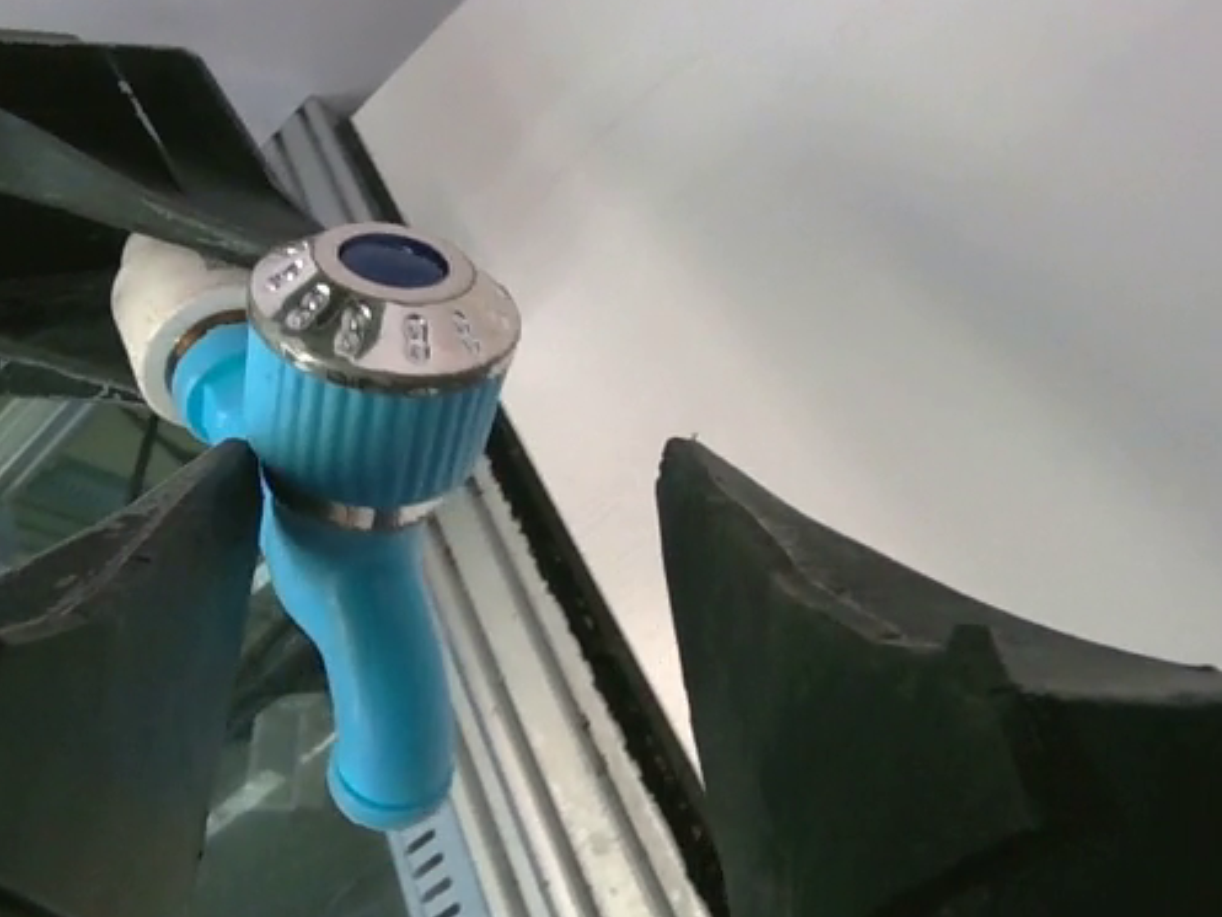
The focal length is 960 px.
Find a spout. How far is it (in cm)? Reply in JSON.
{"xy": [355, 596], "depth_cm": 14.7}
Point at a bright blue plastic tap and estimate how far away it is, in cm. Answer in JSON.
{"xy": [360, 374], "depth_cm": 12.8}
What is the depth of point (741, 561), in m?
0.106
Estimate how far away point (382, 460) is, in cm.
13.6
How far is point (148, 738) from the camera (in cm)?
9.5
